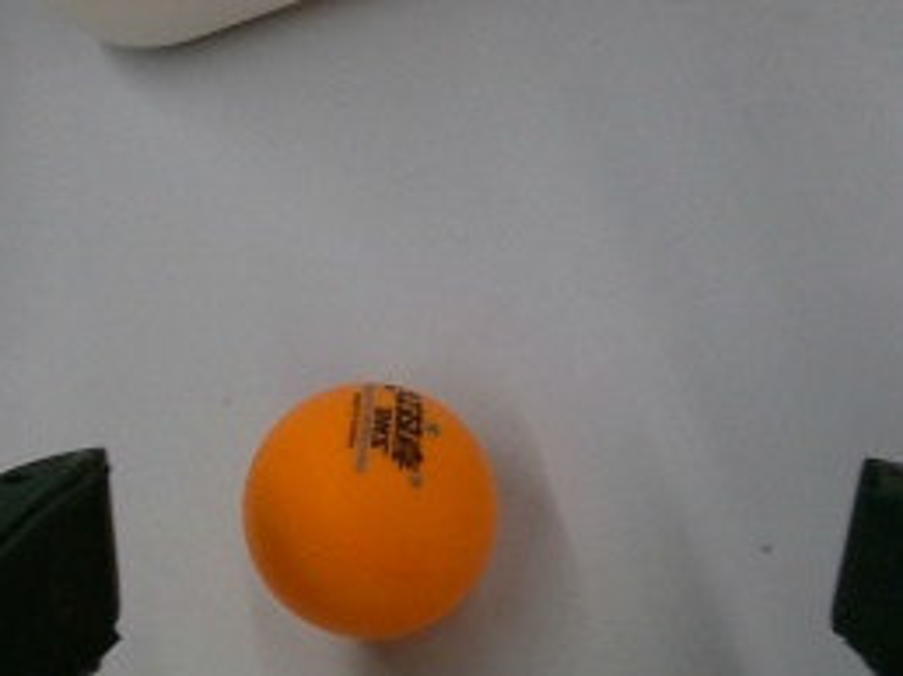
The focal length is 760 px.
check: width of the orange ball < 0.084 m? yes
